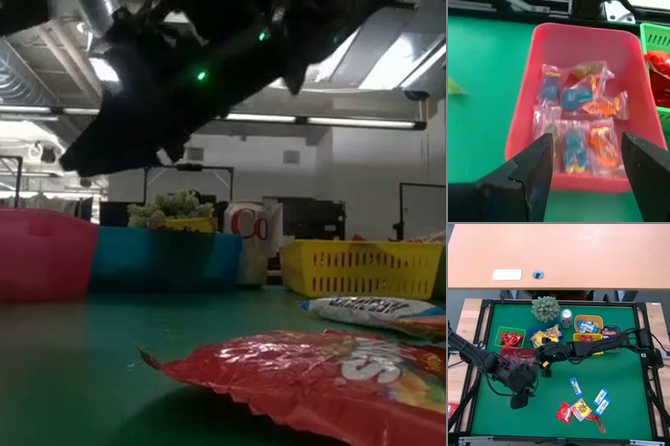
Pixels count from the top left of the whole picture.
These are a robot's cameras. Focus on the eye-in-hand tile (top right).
The vertical component of the pink bin at (582, 45)'s offset from the gripper axis, in the wrist image, is 4 cm up.
The camera is separated from the pink bin at (582, 45) by 27 cm.
